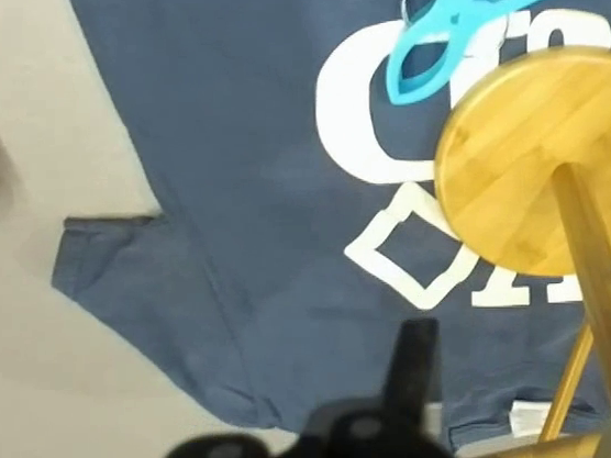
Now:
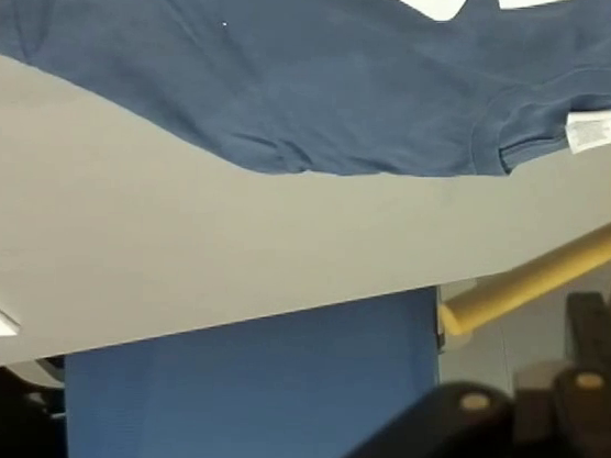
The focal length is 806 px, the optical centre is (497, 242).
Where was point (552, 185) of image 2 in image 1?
out of view
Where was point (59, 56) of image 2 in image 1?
[102, 296]
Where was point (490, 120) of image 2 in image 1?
[445, 400]
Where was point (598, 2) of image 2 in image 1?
[548, 310]
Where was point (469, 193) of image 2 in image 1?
out of view
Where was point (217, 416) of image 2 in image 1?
out of view
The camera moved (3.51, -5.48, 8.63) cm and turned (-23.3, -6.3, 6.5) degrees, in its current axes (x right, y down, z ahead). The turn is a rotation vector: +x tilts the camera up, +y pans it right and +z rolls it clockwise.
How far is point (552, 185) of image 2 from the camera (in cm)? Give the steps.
Same point in image 1: out of view, so can't triangulate
Depth ≈ 65.6 cm
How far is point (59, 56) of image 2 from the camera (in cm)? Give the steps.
Same point in image 1: (102, 296)
Lens distortion: small
Without the rotation = (102, 296) rotated by (23.3, 6.3, -6.5) degrees = (182, 4)
Disparity in x = 182 − 59 = 123 px
Pixels from centre = 182 − 497 = -315 px
Depth = (focal length × move right − pixels from centre × move ahead) ÷ disparity = (806 × 3.51 − (-315) × 8.63) ÷ 123 = (2829.06 − (-2718.45)) ÷ 123 = 5547.51 ÷ 123 = 45.1 cm
